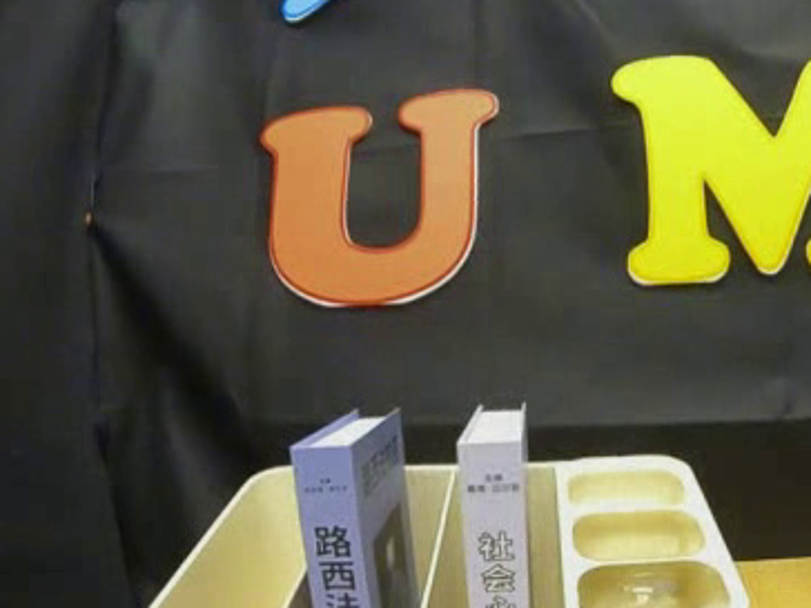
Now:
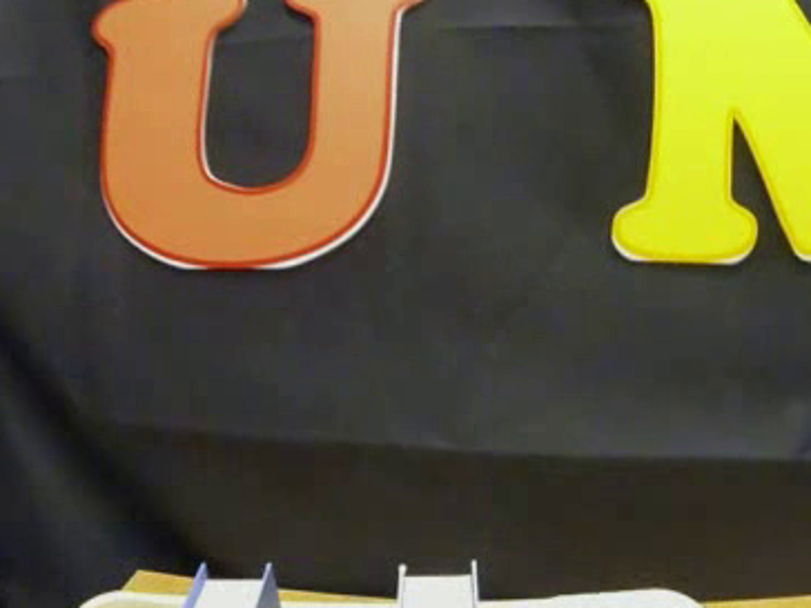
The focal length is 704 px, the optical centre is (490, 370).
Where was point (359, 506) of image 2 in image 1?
hidden
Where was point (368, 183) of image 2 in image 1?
[460, 243]
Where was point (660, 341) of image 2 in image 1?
[668, 339]
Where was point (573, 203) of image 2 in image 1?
[599, 247]
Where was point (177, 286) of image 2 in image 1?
[324, 319]
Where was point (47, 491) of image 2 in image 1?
[193, 484]
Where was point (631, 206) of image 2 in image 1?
[639, 246]
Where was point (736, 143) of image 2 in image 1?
[707, 197]
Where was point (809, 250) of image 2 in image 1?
[769, 267]
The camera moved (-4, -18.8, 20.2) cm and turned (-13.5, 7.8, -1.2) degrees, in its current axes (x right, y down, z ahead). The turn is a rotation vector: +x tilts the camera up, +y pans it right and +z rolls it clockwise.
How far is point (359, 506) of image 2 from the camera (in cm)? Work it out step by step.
Same point in image 1: hidden, so can't triangulate
Estimated depth ≈ 60.7 cm
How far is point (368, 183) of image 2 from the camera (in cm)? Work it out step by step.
Same point in image 1: (460, 243)
Lens distortion: too large to triangulate
Estimated depth ≈ 54.5 cm
